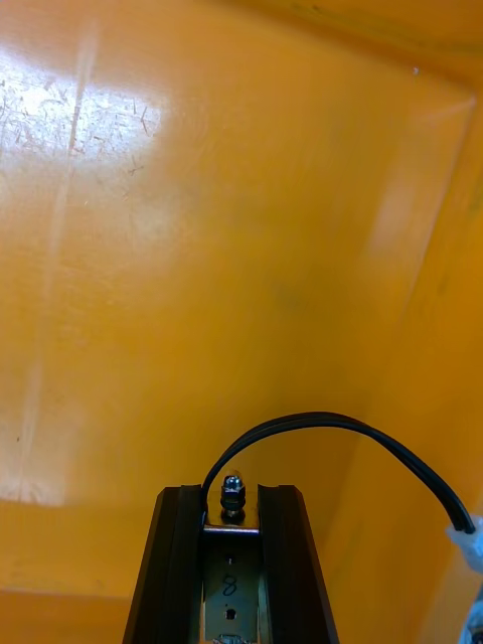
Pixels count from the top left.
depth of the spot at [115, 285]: 6.3 inches.
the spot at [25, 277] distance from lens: 6.1 inches.
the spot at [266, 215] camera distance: 6.3 inches.
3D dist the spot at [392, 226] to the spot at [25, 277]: 6.0 inches.
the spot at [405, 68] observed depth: 6.0 inches.
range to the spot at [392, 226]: 6.6 inches.
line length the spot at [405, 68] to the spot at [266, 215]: 3.1 inches.
